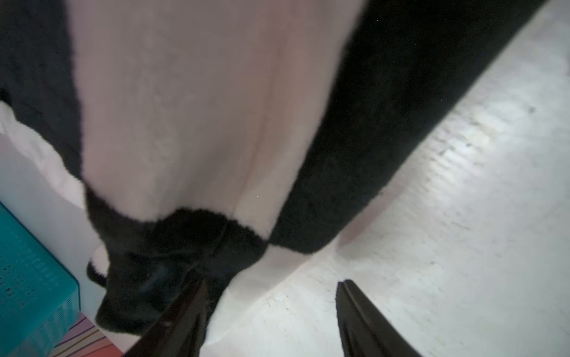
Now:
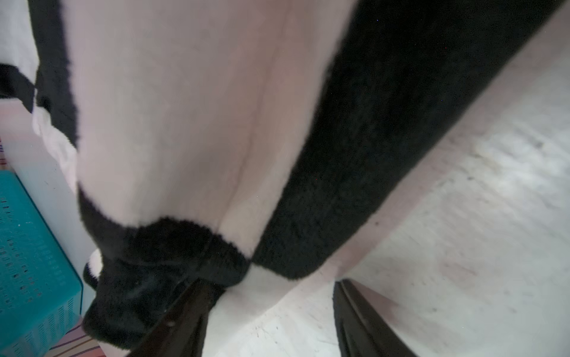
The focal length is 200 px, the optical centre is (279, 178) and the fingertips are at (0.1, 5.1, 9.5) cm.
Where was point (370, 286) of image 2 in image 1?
[375, 249]
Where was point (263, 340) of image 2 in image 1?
[275, 308]
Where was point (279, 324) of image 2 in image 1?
[290, 292]
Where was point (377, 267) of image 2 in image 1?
[382, 233]
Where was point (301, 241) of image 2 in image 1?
[318, 218]
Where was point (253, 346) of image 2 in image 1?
[265, 315]
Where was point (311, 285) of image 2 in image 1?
[322, 254]
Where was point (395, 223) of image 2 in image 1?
[399, 191]
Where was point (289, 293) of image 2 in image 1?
[302, 266]
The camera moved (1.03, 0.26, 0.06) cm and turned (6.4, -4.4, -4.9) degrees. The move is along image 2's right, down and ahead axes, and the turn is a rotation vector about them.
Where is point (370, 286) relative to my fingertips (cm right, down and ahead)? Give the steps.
Same point in image 1: (375, 249)
Lens distortion: small
Without the rotation = (375, 249) rotated by (-6.4, 4.4, 4.9) degrees = (392, 289)
Disparity in x = 392 − 370 = 22 px
Pixels from centre = 392 − 279 = 113 px
Depth = (focal length × move right − pixels from centre × move ahead) ÷ disparity = (200 × 1.03 − 113 × 0.06) ÷ 22 = (206 − 6.78) ÷ 22 = 199.22 ÷ 22 = 9.1 cm
Right of the camera ≈ 4.2 cm
Down from the camera ≈ 4.6 cm
From the fingertips = (right, down, depth) − fingertips = (4.2, 4.6, 9.1) − (0.1, 5.1, 9.5) = (4.1, -0.5, -0.4) cm
Between the fingers? maybe
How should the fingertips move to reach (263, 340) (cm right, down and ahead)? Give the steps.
Same point in image 1: (275, 308)
Lens distortion: small
Without the rotation = (275, 308) rotated by (-6.4, 4.4, 4.9) degrees = (278, 342)
Disparity in x = 278 − 263 = 15 px
Pixels from centre = 278 − 279 = -1 px
Depth = (focal length × move right − pixels from centre × move ahead) ÷ disparity = (200 × 1.03 − (-1) × 0.06) ÷ 15 = (206 − (-0.06)) ÷ 15 = 206.06 ÷ 15 = 13.7 cm
Right of the camera ≈ -1.1 cm
Down from the camera ≈ 10.4 cm
From the fingertips = (right, down, depth) − fingertips = (-1.1, 10.4, 13.7) − (0.1, 5.1, 9.5) = (-1.2, 5.3, 4.2) cm
Between the fingers? no
